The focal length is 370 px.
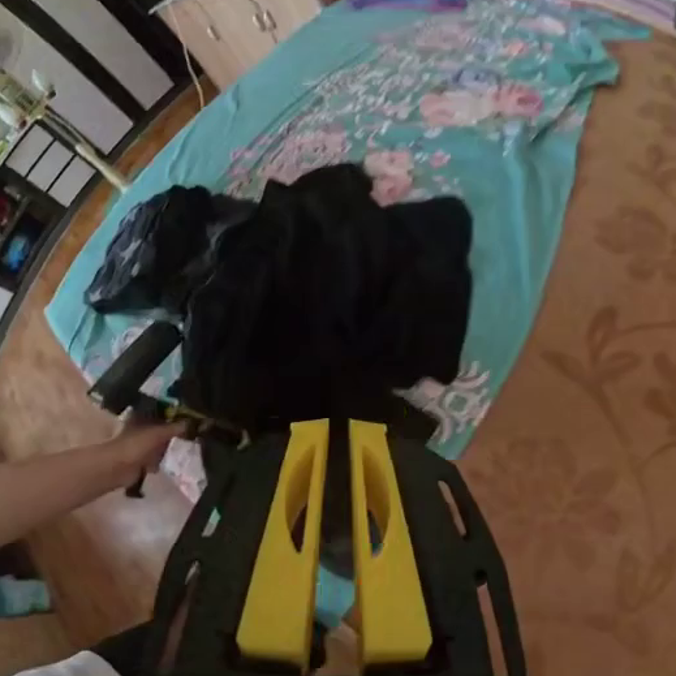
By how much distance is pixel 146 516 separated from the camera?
1.086m

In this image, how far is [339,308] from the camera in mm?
471

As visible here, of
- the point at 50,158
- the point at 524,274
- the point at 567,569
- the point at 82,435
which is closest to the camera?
the point at 567,569

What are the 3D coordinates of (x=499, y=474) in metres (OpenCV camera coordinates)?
(0.183, 0.144, 0.365)

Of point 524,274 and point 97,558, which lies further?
point 97,558

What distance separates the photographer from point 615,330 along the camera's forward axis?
397mm

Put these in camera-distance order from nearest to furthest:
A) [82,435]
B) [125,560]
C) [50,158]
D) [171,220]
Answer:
[171,220] → [125,560] → [82,435] → [50,158]

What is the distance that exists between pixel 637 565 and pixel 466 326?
0.353 meters

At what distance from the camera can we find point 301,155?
71.8 cm

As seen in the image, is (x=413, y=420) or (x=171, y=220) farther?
(x=171, y=220)

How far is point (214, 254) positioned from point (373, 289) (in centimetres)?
28.0

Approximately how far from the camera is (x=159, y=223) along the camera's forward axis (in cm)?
62.1

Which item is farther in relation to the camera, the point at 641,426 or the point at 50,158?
the point at 50,158

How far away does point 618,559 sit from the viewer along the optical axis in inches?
11.05

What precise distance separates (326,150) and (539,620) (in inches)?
32.32

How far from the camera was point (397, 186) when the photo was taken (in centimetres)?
59.3

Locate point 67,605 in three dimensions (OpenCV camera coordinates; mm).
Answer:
(-1227, 1102, 1042)

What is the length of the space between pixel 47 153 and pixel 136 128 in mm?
706

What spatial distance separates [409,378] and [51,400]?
6.789 feet

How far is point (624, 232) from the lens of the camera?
447 millimetres

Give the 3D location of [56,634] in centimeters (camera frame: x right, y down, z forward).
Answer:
(-126.7, 121.4, 93.6)

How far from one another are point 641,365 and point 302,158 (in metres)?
0.675

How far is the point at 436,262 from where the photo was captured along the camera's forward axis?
489 mm
